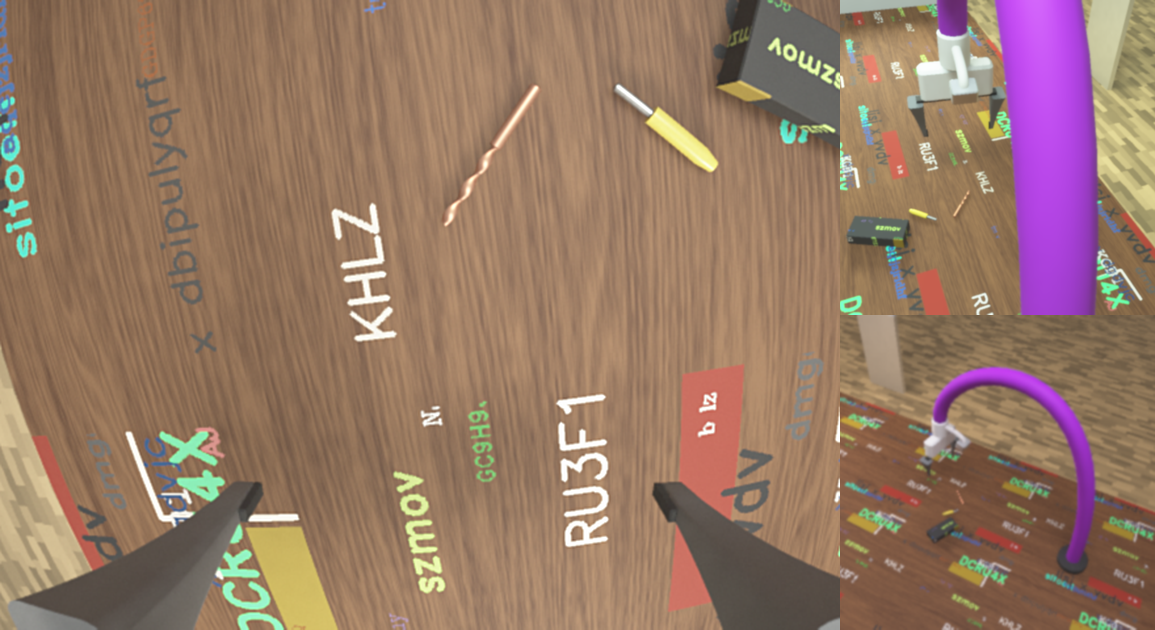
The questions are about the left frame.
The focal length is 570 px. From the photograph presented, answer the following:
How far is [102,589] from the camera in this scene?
8.5 cm

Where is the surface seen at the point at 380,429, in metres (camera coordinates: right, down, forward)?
(-0.018, 0.050, 0.245)

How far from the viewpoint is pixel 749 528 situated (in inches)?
9.74

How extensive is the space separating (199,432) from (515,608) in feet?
0.605

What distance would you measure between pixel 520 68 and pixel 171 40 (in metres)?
0.145

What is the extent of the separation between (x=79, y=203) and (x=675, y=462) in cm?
30.2

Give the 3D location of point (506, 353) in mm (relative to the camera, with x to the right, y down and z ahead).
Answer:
(36, 16, 231)

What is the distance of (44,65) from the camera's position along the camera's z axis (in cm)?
21.1

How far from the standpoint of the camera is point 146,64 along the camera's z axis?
0.209m

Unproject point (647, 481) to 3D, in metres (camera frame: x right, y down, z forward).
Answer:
(0.106, 0.079, 0.243)

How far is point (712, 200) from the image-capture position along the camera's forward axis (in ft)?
0.677

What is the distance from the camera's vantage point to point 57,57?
210 millimetres

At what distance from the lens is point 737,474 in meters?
0.239

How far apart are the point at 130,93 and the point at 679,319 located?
10.05 inches

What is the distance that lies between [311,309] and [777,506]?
25.2cm

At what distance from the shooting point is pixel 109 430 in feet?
0.853

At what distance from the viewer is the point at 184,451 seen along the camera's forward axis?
25.8 cm
